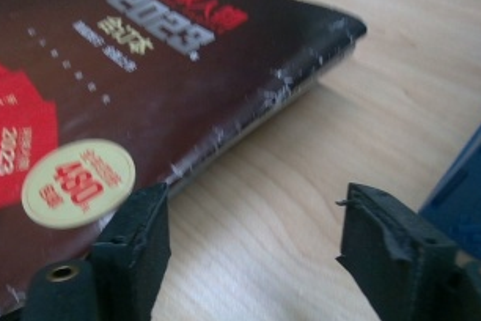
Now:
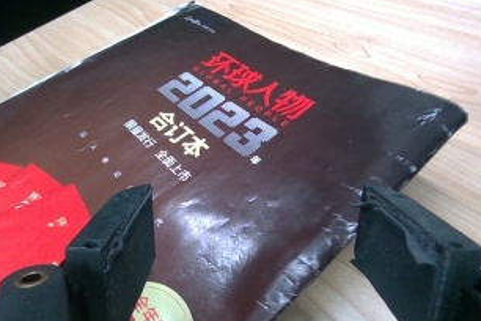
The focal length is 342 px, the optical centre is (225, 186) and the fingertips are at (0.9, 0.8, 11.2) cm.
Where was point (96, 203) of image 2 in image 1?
[46, 86]
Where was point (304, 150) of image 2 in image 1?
[236, 50]
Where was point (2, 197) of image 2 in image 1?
out of view
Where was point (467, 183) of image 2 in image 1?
[368, 96]
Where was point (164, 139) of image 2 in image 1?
[111, 38]
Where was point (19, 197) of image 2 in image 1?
out of view
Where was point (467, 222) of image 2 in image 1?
[367, 123]
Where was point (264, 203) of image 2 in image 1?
[202, 88]
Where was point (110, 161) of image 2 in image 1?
[59, 54]
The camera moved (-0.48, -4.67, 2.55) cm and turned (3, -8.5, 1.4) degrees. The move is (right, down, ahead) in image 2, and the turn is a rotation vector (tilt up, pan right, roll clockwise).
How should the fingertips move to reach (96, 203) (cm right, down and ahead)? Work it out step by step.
Match in image 1: (46, 86)
Lens distortion: small
With the camera's turn undone = (46, 86) rotated by (-3, 8.5, -1.4) degrees = (106, 114)
Parallax in y = 114 - 203 = -89 px
Pixels from centre = 114 - 186 = -72 px
Depth = (focal length * move down - pixels from centre * move ahead) / parallax = (342 * (-4.67) - (-72) * 2.55) / (-89) = (-1597.14 - (-183.6)) / (-89) = -1413.54 / (-89) = 15.9 cm
Right of the camera = (x - centre x) * depth / focal length = (96 - 225) * 15.9 / 342 = -6.0 cm
Down from the camera = (y - centre y) * depth / focal length = (203 - 186) * 15.9 / 342 = 0.8 cm
From the fingertips = (right, down, depth) - fingertips = (-6.0, 0.8, 15.9) - (0.9, 0.8, 11.2) = (-6.9, 0.0, 4.7) cm
If I closed now, would that point be between the fingertips? no
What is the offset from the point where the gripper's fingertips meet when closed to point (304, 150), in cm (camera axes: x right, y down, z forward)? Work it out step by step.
Match in image 1: (236, 50)
Lens distortion: small
With the camera's turn undone = (236, 50) rotated by (-3, 8.5, -1.4) degrees = (284, 68)
Parallax in y = 68 - 150 = -82 px
Pixels from centre = 68 - 186 = -118 px
Depth = (focal length * move down - pixels from centre * move ahead) / parallax = (342 * (-4.67) - (-118) * 2.55) / (-82) = (-1597.14 - (-300.9)) / (-82) = -1296.24 / (-82) = 15.8 cm
Right of the camera = (x - centre x) * depth / focal length = (304 - 225) * 15.8 / 342 = 3.6 cm
Down from the camera = (y - centre y) * depth / focal length = (150 - 186) * 15.8 / 342 = -1.7 cm
From the fingertips = (right, down, depth) - fingertips = (3.6, -1.7, 15.8) - (0.9, 0.8, 11.2) = (2.7, -2.5, 4.6) cm
If I closed now, would that point be between the fingertips? no
